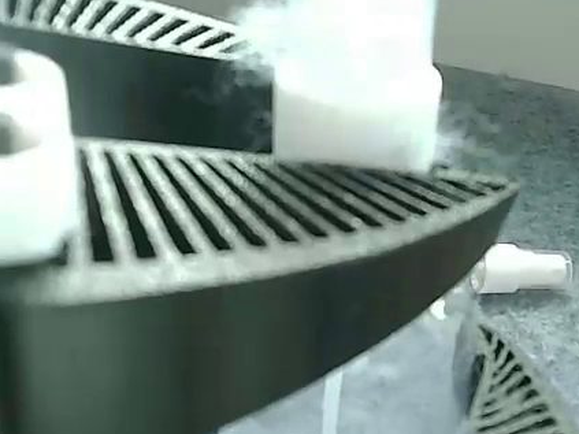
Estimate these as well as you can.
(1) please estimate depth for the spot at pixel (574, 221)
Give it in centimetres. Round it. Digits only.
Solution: 31
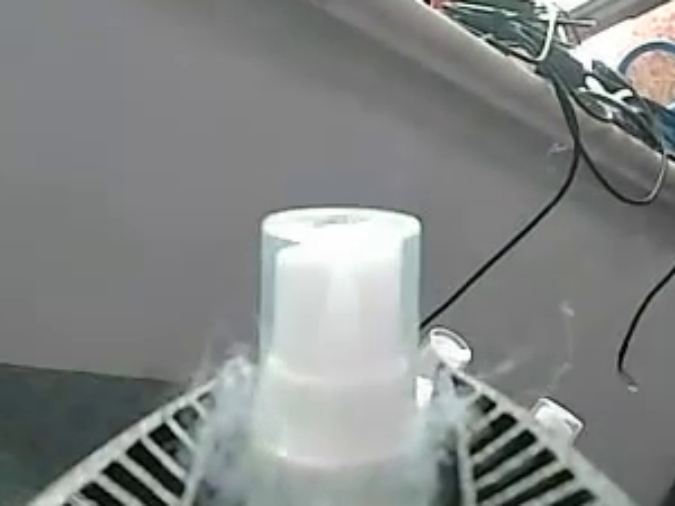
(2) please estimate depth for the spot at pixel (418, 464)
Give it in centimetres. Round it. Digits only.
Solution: 11
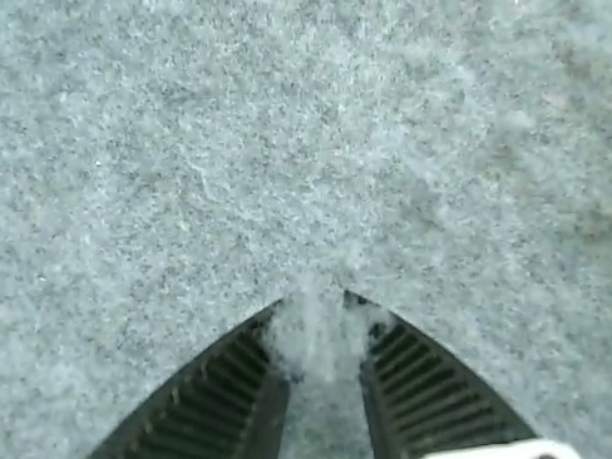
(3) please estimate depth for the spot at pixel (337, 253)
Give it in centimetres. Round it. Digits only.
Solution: 14
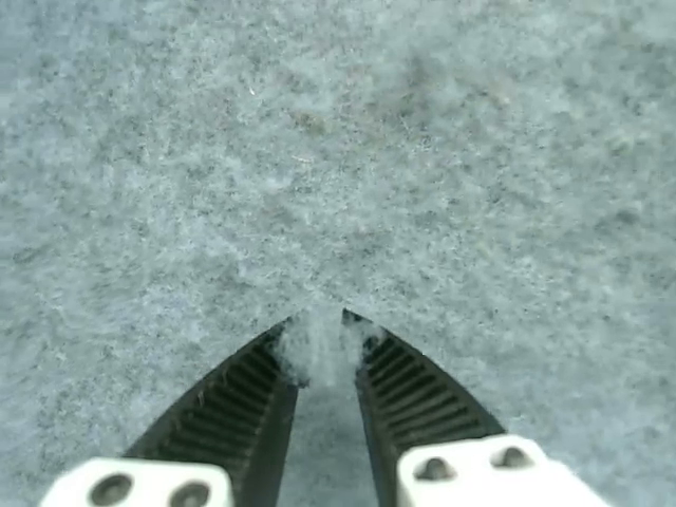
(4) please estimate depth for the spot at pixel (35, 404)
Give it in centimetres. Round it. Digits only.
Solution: 15
